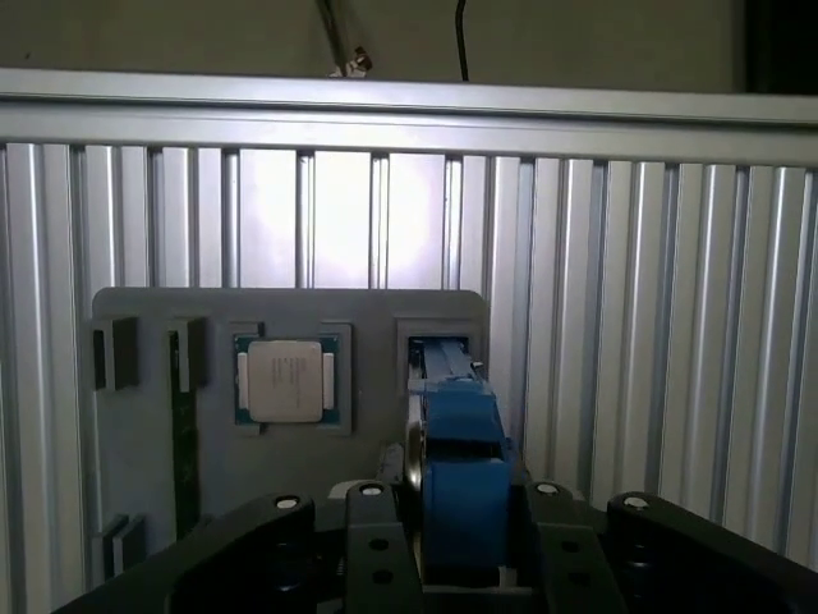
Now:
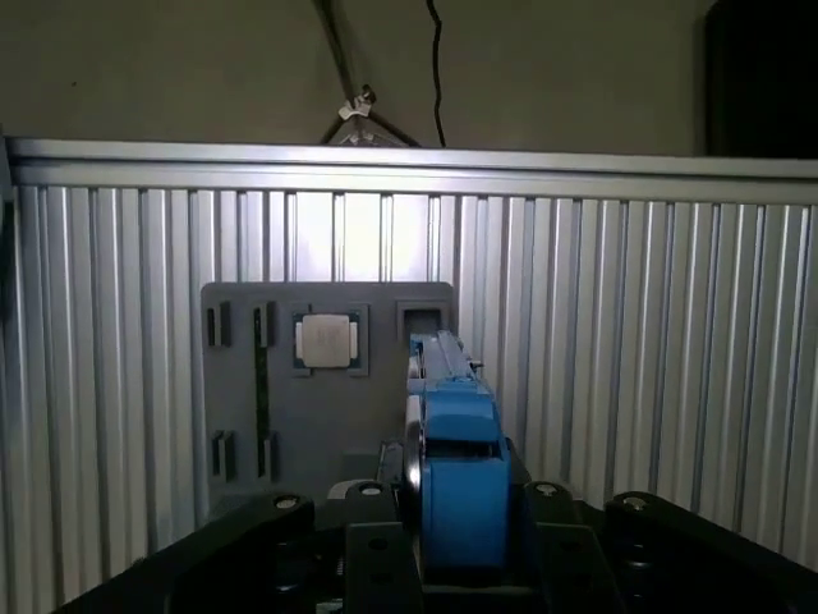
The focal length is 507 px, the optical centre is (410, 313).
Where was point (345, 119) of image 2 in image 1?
hidden
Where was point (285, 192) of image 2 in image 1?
[223, 150]
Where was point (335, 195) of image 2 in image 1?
[301, 154]
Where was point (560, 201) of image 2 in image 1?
[645, 166]
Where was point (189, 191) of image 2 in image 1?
[73, 147]
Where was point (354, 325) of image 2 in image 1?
[330, 357]
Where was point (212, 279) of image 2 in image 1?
[111, 284]
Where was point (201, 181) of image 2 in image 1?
[89, 130]
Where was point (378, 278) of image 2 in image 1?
[368, 284]
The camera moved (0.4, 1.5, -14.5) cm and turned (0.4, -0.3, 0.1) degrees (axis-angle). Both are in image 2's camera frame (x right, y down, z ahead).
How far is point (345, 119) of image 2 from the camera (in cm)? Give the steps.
In image 1: hidden, so can't triangulate
Depth: about 89.1 cm
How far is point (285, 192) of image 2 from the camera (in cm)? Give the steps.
In image 1: (223, 150)
Lens distortion: small
Corrected for the turn = (223, 150) rotated by (-0.4, 0.3, -0.1) degrees = (226, 155)
Parallax in x = 226 - 285 = -59 px
Pixels from centre = 226 - 410 = -184 px
Depth = (focal length * move right - pixels from centre * move ahead) / parallax = (507 * 0.4 - (-184) * (-14.5)) / (-59) = (202.8 - 2668) / (-59) = -2465.2 / (-59) = 41.8 cm
